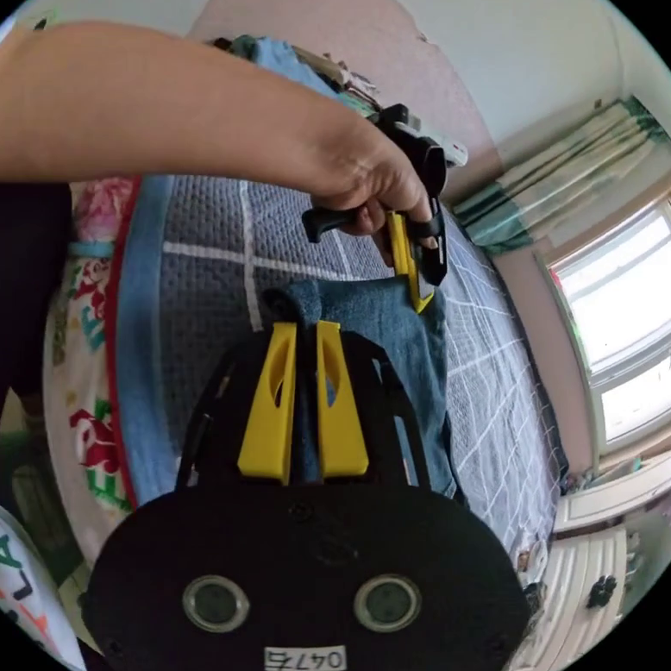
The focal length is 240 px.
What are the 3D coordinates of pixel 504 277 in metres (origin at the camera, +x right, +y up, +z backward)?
(1.563, 0.516, -1.892)

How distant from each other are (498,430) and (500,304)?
118.4 centimetres

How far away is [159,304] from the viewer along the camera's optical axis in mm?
186

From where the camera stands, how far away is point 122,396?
0.472 ft

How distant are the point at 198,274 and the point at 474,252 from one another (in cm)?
196.8

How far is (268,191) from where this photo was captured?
0.343 metres

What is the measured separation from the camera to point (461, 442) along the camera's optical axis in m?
0.497

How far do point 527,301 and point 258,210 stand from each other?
2.309 metres

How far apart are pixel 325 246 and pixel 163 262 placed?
0.859 ft

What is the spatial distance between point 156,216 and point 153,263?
2.58 inches

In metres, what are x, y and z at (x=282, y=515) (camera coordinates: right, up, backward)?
(-0.011, -0.040, -0.045)

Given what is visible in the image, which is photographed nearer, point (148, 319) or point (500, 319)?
point (148, 319)

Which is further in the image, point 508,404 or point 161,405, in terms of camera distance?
point 508,404

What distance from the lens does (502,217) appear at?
155.6 centimetres

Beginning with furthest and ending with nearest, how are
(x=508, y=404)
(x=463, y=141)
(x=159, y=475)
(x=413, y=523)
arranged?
1. (x=463, y=141)
2. (x=508, y=404)
3. (x=159, y=475)
4. (x=413, y=523)

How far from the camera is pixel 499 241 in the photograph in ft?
5.833

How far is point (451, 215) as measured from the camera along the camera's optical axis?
1.705m

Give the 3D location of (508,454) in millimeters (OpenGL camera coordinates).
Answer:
(666, -453, -730)

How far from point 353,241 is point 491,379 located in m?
0.725

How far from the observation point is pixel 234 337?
0.754 feet

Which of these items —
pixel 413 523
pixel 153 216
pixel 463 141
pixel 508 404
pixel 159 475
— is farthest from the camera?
pixel 463 141

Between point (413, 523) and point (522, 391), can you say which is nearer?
point (413, 523)

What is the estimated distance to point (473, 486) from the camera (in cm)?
48.7
